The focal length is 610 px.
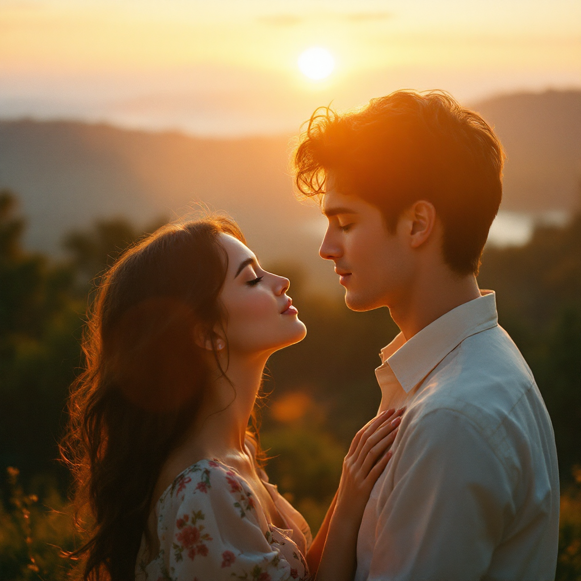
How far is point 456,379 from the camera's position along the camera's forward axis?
2199 millimetres

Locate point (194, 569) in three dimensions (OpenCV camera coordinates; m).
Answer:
(-0.37, 1.08, 2.38)

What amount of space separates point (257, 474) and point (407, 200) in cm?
167

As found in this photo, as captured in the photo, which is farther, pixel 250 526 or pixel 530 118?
pixel 530 118

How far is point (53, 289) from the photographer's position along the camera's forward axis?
28172mm

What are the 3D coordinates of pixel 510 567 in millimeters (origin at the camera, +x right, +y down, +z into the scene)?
(769, 967, 2145)

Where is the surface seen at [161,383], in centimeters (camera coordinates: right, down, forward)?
(-59, 42, 279)

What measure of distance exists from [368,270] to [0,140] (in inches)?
2344

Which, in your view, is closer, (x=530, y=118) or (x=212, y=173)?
(x=530, y=118)

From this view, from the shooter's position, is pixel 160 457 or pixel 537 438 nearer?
pixel 537 438

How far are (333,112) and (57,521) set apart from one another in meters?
4.50

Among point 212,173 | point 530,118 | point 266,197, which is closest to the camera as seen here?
point 530,118

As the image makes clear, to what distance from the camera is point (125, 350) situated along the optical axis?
9.32 ft

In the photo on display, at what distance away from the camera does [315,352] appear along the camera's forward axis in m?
23.9

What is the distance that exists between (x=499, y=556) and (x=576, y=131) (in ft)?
97.0

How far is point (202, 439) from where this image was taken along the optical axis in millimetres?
2766

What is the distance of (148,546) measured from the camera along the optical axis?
8.84ft

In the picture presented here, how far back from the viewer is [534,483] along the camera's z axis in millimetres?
2127

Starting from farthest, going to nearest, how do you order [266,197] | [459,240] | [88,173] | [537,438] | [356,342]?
1. [88,173]
2. [266,197]
3. [356,342]
4. [459,240]
5. [537,438]

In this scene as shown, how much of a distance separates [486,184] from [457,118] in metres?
0.33

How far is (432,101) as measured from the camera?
2799 millimetres

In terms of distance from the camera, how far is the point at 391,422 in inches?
97.7

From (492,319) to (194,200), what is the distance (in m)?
1.88
